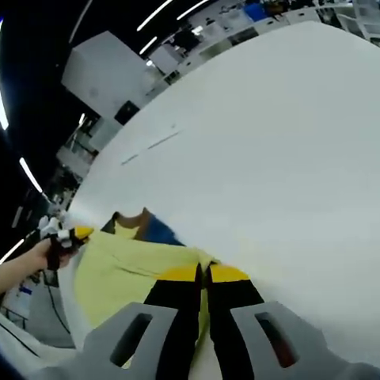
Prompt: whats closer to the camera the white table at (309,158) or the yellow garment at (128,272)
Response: white table

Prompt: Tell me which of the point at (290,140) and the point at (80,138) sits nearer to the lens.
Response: point at (290,140)

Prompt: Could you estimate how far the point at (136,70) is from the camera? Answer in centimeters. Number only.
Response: 251.4

